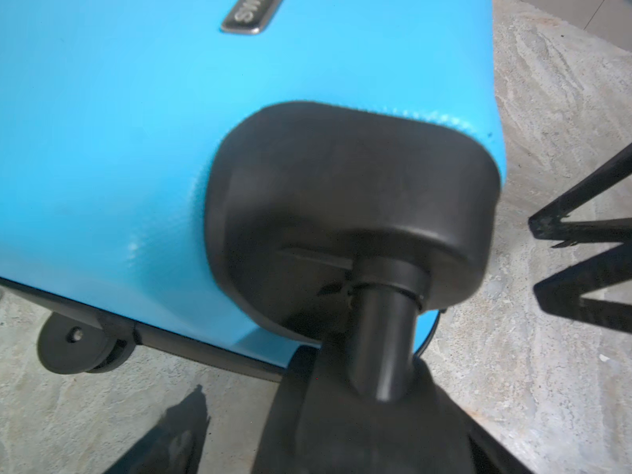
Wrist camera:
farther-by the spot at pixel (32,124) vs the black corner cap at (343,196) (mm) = 25
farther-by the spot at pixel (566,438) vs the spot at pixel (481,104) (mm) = 120
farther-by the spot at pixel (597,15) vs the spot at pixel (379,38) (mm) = 353
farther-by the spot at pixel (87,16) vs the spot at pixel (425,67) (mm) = 28
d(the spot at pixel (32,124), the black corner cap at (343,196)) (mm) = 101
